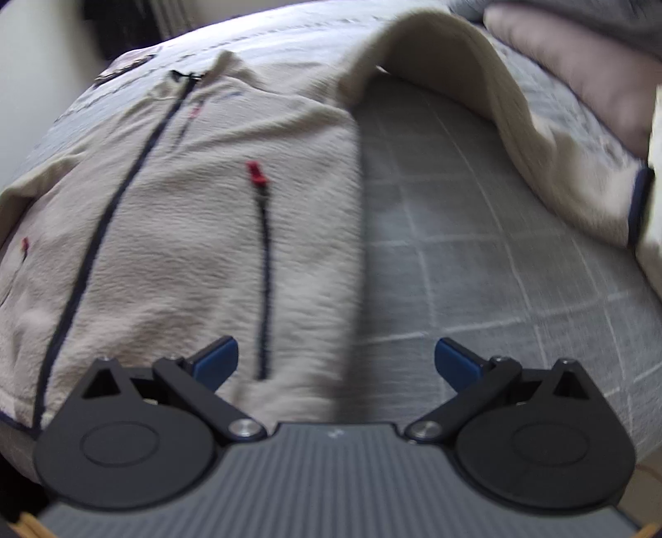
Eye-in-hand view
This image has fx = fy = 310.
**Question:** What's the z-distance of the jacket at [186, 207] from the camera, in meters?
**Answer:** I'd say 0.241 m.

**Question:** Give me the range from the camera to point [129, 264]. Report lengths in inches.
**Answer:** I'd say 8.3 in.

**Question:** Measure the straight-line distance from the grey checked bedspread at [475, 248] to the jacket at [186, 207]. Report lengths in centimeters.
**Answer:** ~23.6 cm

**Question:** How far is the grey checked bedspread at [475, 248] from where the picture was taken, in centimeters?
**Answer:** Approximately 20.1 cm.

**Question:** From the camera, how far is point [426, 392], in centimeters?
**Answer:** Its depth is about 15.2 cm.

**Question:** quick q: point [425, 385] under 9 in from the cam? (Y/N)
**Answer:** Y

